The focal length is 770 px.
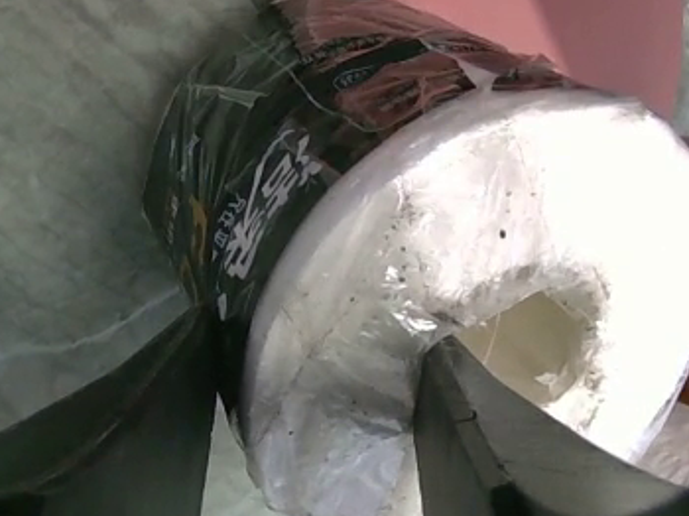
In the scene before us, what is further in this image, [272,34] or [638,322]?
[272,34]

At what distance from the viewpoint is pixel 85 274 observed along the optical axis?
0.667 ft

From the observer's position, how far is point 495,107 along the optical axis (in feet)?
0.394

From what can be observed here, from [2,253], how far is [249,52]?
77 mm

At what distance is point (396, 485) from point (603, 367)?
0.046m

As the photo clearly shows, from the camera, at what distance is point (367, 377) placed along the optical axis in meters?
0.130

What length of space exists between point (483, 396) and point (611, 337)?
0.188 ft

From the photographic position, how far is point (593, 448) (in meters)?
0.084

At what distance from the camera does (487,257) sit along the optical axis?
0.127 meters

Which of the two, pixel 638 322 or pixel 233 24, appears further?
pixel 233 24

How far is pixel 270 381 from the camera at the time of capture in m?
0.126

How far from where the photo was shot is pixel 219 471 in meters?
0.245

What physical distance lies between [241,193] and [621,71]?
228 mm

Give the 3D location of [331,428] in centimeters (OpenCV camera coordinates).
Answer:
(-0.2, 2.9, 13.2)

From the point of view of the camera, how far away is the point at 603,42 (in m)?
0.303

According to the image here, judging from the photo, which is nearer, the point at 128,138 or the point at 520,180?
the point at 520,180

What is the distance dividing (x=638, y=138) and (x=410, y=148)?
41 mm

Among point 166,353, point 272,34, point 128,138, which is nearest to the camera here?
point 166,353

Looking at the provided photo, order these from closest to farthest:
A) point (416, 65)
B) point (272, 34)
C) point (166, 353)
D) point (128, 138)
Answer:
1. point (166, 353)
2. point (416, 65)
3. point (272, 34)
4. point (128, 138)

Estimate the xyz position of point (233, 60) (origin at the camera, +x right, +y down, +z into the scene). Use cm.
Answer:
(-2.7, -4.8, 18.4)

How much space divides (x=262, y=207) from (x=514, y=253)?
0.044m

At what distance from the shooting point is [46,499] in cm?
6.5

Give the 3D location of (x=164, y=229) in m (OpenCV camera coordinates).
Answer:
(-0.044, -0.007, 0.187)
